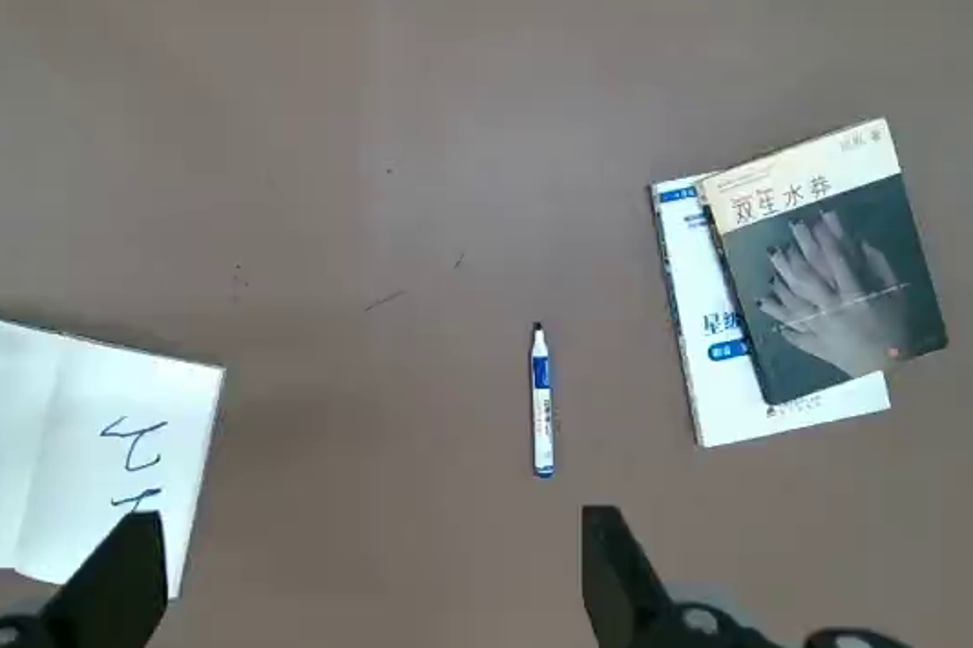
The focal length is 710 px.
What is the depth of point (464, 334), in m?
0.626
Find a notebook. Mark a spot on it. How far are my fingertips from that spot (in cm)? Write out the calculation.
Where the fingertips would meet: pixel (379, 511), depth: about 15.6 cm
Notebook: pixel (44, 435), depth: about 61.2 cm
Ahead = object depth - fingertip depth = 61.2 - 15.6 = 45.6 cm
Right of the fingertips: about -31.7 cm
Down from the fingertips: about 9.5 cm
Straight-line distance = sqrt(ahead^2 + right^2 + down^2) = sqrt(45.6^2 + (-31.7)^2 + 9.5^2) = 56.3 cm
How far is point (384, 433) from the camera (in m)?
0.627
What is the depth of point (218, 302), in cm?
61.9
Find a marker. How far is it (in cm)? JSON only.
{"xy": [539, 353], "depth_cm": 62.1}
